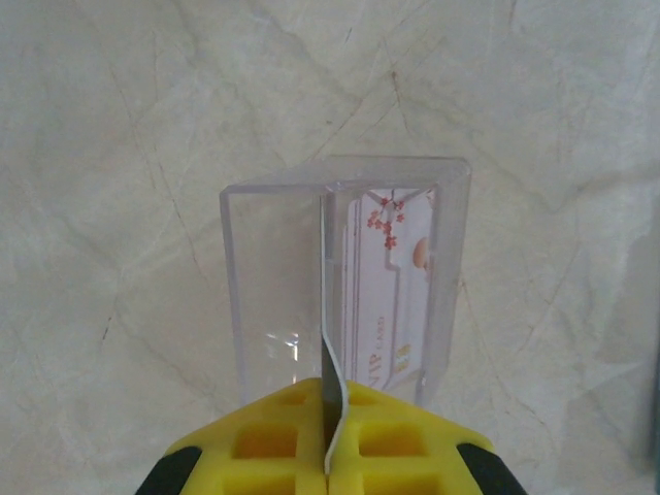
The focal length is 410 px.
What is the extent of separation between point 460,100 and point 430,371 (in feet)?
0.420

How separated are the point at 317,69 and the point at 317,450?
0.146 metres

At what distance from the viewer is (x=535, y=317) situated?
0.187m

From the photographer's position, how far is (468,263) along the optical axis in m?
0.182

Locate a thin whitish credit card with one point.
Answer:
(331, 366)

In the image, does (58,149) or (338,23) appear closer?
(338,23)

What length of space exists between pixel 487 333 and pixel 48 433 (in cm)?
27.8

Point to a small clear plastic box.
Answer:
(235, 299)

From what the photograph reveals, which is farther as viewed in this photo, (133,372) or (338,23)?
(133,372)

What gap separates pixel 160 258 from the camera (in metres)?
0.204

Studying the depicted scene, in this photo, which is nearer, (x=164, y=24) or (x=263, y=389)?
(x=164, y=24)

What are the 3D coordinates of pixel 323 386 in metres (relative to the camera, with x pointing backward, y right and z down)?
(-0.082, 0.000, 0.028)

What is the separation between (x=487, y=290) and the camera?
185mm

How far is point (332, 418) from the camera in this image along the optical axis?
71 millimetres

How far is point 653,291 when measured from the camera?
0.175m

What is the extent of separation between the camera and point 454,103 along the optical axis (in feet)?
0.528

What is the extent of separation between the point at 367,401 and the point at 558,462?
0.196 metres

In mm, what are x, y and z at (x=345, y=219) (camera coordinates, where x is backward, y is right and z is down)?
(-179, 10, -13)

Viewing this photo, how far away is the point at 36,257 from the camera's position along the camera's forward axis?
0.706 ft
